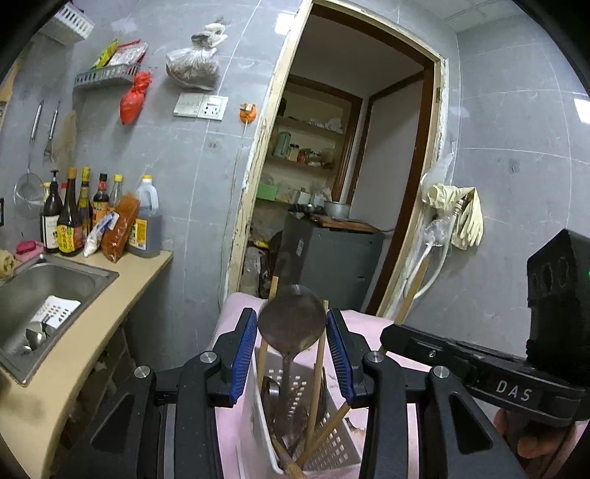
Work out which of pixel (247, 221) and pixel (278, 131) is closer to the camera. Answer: Pixel (247, 221).
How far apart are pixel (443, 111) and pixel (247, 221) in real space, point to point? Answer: 101.9 cm.
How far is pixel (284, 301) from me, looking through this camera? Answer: 11.7 cm.
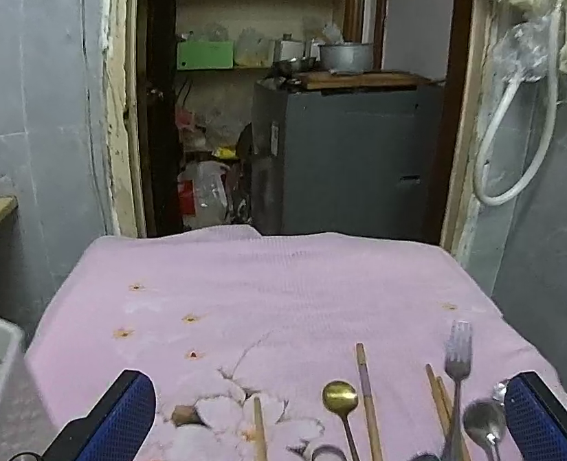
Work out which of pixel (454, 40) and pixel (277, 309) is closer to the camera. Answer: Pixel (277, 309).
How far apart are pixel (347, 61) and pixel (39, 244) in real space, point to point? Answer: 108.9 cm.
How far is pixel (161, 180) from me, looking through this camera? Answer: 155.0 cm.
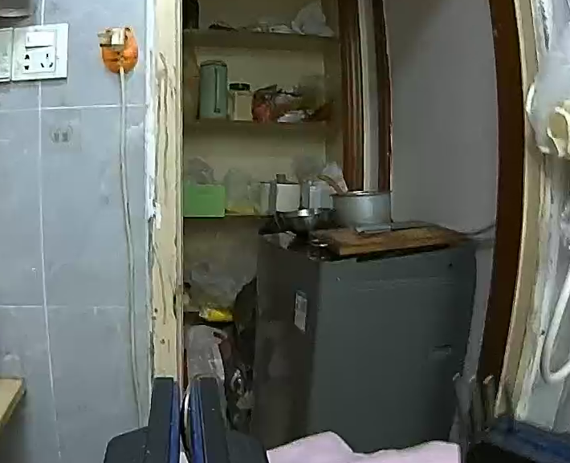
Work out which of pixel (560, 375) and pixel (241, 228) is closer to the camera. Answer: Pixel (560, 375).
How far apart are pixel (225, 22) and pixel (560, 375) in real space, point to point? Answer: 183.5 cm.
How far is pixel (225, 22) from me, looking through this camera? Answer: 200.4 cm.
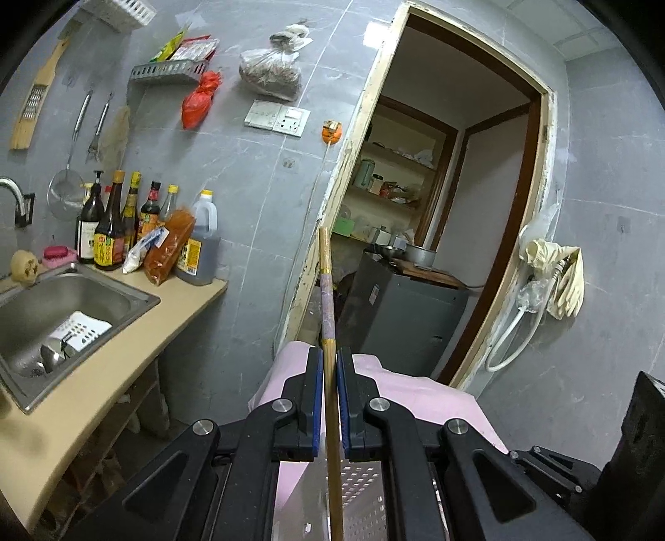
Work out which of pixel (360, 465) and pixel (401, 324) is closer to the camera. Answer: Pixel (360, 465).
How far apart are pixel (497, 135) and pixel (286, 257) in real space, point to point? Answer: 157.3 cm.
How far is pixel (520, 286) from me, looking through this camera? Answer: 74.5 cm.
